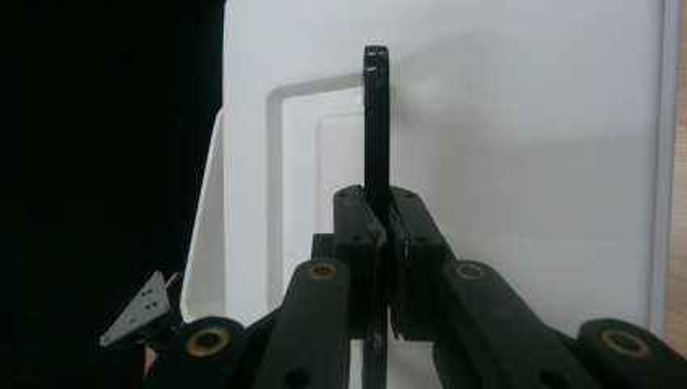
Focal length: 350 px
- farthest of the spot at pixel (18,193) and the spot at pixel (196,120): the spot at pixel (196,120)
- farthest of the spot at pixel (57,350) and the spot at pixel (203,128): the spot at pixel (203,128)
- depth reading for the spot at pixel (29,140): 37.1 in
